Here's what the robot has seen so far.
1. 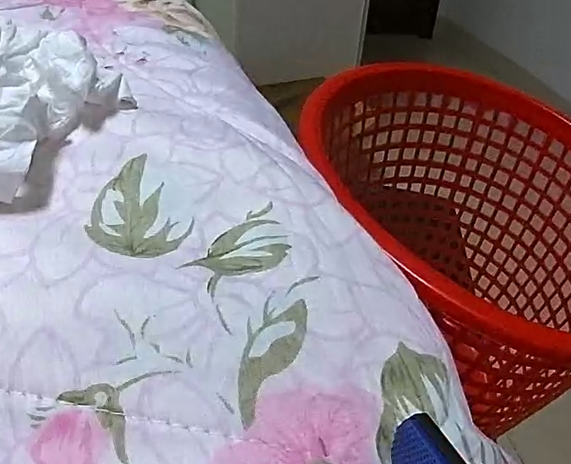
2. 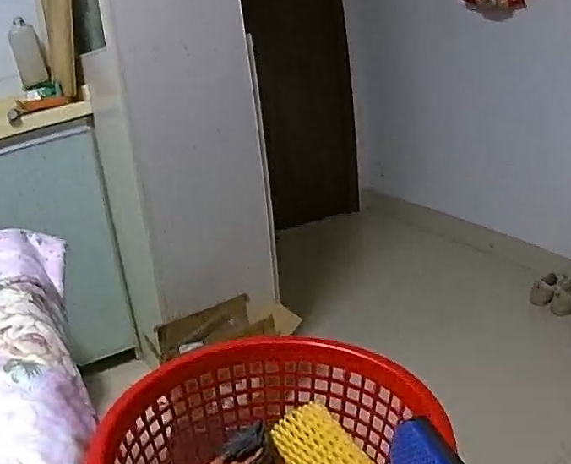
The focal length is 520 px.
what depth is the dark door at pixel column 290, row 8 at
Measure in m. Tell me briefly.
2.135 metres from the camera.
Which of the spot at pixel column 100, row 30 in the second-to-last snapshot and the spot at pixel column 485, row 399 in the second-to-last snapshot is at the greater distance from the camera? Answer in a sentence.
The spot at pixel column 100, row 30 in the second-to-last snapshot is further.
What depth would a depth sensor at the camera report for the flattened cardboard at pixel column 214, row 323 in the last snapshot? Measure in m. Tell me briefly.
1.231 metres from the camera.
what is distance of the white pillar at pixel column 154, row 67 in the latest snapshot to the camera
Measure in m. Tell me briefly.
About 1.014 metres from the camera.
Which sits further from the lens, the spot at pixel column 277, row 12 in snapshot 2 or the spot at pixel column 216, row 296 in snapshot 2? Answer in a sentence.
That's the spot at pixel column 277, row 12 in snapshot 2.
